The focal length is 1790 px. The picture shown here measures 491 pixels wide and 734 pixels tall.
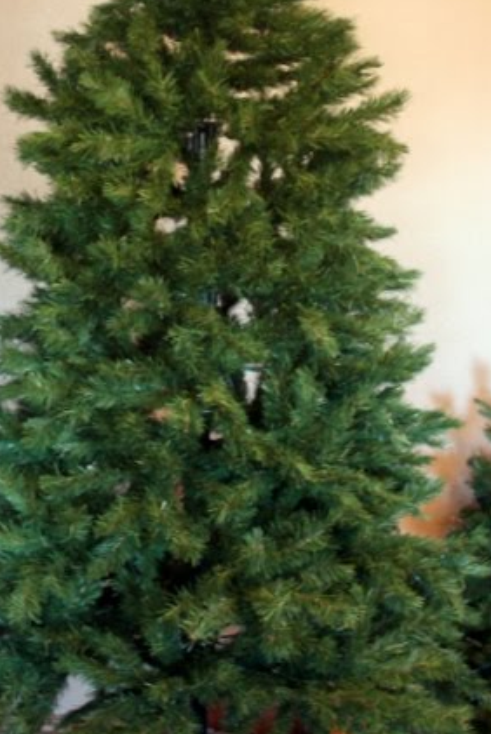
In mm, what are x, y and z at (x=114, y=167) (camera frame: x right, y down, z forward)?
(-190, -289, 2582)

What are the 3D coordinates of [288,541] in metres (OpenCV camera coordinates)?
(0.06, 0.26, 2.65)

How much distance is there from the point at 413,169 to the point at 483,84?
217mm

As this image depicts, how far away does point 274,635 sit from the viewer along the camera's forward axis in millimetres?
2619

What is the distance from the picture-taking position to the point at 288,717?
2.73 meters

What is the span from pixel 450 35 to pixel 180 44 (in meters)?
1.04

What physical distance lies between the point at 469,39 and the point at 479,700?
1280mm

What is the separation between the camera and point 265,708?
2711 millimetres

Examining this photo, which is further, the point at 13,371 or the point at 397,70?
the point at 397,70

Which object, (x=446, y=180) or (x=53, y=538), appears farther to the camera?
(x=446, y=180)

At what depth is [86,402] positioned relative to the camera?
259cm

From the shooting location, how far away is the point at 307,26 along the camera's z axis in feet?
8.80

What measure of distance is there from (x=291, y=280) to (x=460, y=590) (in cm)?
55

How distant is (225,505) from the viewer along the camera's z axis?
2.61 m

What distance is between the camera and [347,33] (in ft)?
8.97

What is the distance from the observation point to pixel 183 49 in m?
2.64

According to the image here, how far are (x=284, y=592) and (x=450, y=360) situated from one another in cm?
116

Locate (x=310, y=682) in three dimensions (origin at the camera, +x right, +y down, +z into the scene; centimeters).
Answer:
(10, 47, 271)

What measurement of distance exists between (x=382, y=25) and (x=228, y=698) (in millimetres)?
1468

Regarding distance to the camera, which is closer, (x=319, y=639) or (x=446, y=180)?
(x=319, y=639)

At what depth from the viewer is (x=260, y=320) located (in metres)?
2.66
